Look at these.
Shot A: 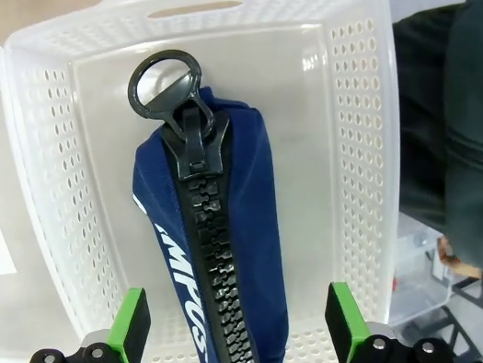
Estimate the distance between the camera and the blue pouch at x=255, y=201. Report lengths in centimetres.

18.5 cm

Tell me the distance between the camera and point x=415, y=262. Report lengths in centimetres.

134.6 cm

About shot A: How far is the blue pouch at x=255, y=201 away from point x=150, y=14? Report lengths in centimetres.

12.0 cm

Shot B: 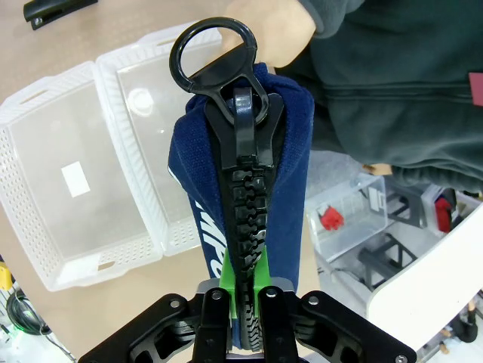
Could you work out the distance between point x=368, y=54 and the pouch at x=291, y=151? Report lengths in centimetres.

32.8 cm

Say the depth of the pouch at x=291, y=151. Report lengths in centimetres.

10.8 cm

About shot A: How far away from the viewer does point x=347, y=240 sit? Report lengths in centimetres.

25.9 cm

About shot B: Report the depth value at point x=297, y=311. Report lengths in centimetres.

9.8 cm

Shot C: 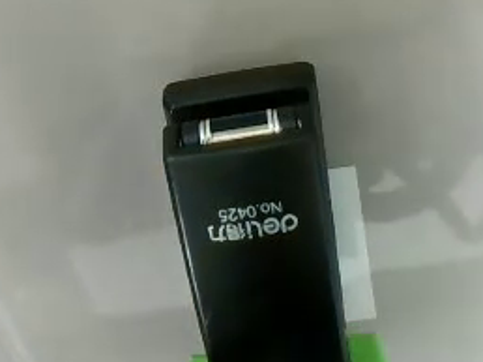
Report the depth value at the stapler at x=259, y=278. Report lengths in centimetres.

12.2 cm

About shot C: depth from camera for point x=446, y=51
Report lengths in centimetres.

14.2 cm

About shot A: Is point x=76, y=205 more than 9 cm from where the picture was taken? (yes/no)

Yes

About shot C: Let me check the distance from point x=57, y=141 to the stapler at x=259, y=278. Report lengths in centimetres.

6.4 cm

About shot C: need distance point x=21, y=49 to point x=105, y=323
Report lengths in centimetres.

8.2 cm

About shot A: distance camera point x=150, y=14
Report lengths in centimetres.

16.4 cm

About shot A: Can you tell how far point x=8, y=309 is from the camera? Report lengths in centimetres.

25.3 cm

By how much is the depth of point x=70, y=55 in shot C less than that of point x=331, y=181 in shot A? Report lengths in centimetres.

11.6 cm

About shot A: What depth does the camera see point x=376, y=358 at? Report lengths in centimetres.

8.3 cm

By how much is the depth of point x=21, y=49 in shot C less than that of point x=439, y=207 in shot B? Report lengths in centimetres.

102.8 cm

